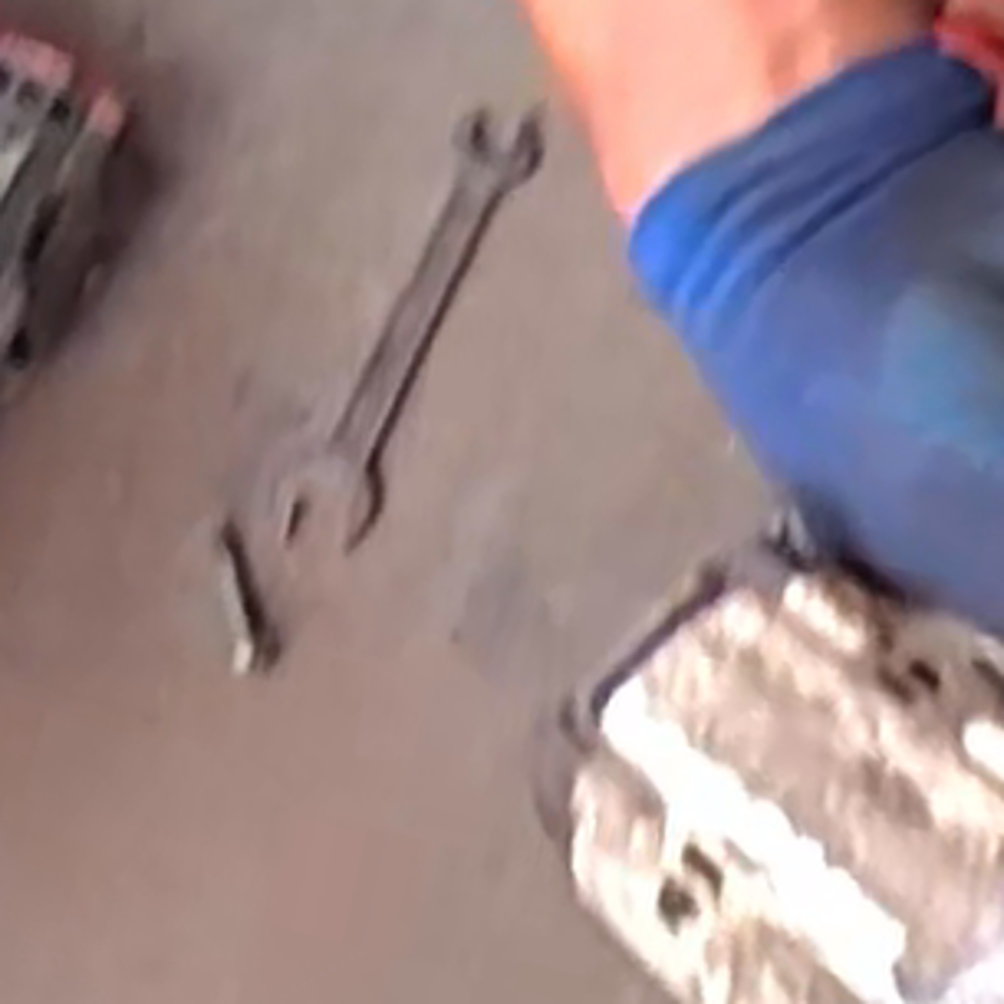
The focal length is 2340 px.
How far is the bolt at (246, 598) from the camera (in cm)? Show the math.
Edges: (230, 519), (256, 674)
Physical size parallel to the image plane ≈ 3.7 cm
Size in the image = √((256 − 230)² + (674 − 519)²) = 157 px
Distance = focal length × physical size ÷ size in the image = 2340 × 3.7 ÷ 157 = 55.1 cm
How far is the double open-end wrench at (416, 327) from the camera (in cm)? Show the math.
Edges: (516, 116), (290, 544)
Physical size parallel to the image plane ≈ 11.5 cm
Size in the image = √((516 − 290)² + (544 − 116)²) = 484 px
Distance = focal length × physical size ÷ size in the image = 2340 × 11.5 ÷ 484 = 55.6 cm
